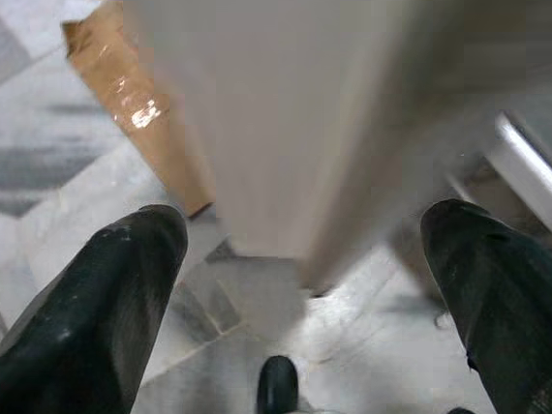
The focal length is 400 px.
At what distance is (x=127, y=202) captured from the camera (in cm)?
78.2

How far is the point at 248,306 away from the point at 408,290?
28.4cm

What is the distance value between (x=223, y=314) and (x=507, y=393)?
2.166 ft

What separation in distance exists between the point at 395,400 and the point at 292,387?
0.177m

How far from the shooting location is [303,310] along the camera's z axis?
692 mm

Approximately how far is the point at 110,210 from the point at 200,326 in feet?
0.963

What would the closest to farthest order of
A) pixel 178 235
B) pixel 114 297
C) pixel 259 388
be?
pixel 114 297 → pixel 178 235 → pixel 259 388

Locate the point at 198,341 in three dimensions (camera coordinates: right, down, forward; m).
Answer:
(-0.135, 0.233, 0.683)

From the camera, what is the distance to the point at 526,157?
370 mm

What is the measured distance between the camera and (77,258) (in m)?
0.071

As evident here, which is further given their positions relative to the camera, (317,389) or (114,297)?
(317,389)

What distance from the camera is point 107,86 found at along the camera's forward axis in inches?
34.59

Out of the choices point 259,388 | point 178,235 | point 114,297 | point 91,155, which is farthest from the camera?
point 91,155

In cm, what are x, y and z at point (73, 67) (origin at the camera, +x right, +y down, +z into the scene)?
(-46.5, -32.1, 89.9)

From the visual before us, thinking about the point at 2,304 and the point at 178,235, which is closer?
the point at 178,235

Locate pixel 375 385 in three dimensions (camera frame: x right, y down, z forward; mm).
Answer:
(164, 295, 650)

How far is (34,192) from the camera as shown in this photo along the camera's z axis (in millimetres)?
796

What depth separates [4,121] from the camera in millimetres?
858

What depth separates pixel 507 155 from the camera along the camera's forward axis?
386 millimetres

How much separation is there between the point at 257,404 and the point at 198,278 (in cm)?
23.5

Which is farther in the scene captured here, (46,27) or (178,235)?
(46,27)

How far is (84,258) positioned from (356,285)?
669 mm

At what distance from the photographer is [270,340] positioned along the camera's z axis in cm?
67.9
